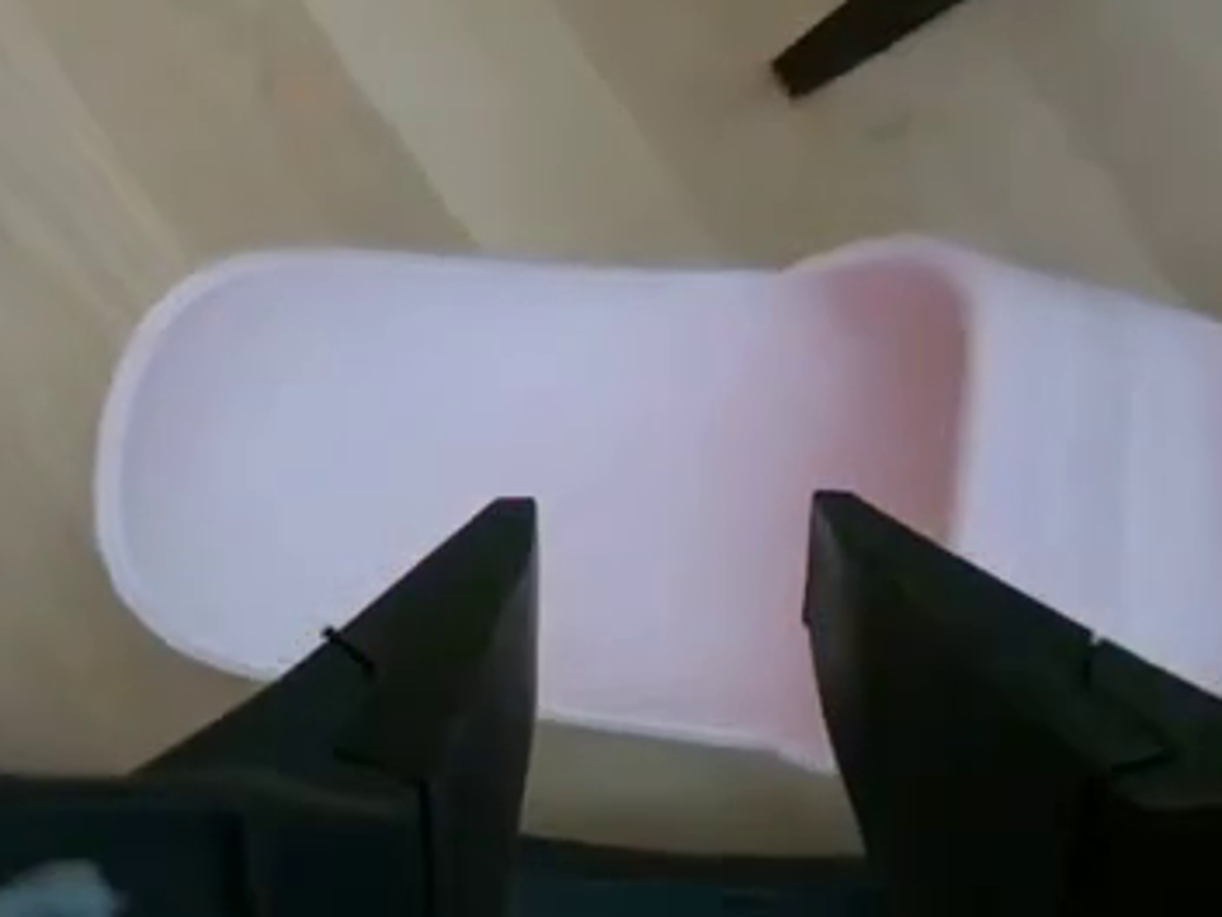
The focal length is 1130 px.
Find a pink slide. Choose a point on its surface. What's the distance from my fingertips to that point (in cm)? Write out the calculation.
Where the fingertips would meet: at (670, 541), depth ≈ 10.9 cm
Pink slide: at (730, 536), depth ≈ 23.4 cm
Ahead = object depth - fingertip depth = 23.4 - 10.9 = 12.5 cm
Right of the fingertips ≈ 2.5 cm
Down from the fingertips ≈ 2.0 cm
Distance = √(ahead² + right² + down²) = √(12.5² + 2.5² + 2.0²) = 12.9 cm
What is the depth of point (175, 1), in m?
0.237
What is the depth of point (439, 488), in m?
0.220
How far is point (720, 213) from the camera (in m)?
0.265
